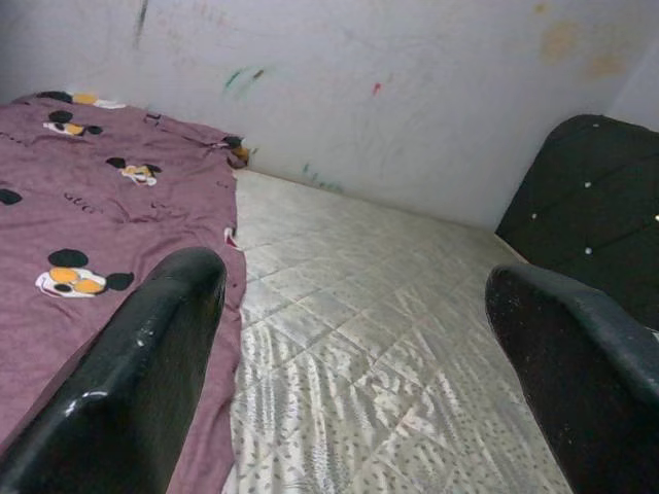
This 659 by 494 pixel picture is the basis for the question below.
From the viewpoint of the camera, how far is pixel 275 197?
1.271 meters

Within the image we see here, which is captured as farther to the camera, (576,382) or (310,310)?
(310,310)

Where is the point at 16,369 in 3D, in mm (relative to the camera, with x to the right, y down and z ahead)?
(-362, 138, 478)

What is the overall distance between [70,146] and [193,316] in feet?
3.687

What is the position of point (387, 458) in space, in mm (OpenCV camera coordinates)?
(74, 286, 572)

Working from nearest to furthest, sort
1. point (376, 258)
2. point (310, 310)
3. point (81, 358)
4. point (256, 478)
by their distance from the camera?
point (81, 358) < point (256, 478) < point (310, 310) < point (376, 258)

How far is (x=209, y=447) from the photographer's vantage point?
466 mm

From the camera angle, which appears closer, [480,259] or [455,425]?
[455,425]

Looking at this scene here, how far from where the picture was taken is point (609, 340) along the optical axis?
0.065 metres

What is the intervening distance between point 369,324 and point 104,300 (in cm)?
47.3

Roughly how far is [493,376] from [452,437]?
0.772 ft

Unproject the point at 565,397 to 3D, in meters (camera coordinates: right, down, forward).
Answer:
(0.040, 0.026, 0.073)

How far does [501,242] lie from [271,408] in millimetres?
1338

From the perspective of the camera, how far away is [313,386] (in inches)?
25.30

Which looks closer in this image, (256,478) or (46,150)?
(256,478)

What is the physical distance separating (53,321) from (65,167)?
19.50 inches

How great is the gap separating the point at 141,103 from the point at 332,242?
28.38 inches

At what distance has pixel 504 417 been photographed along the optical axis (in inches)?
28.75

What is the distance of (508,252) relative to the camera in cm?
158.3

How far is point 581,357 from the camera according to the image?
0.226ft

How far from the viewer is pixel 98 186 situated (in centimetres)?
89.2

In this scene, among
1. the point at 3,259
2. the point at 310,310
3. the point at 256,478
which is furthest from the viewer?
the point at 310,310

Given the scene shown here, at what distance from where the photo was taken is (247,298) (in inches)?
30.63
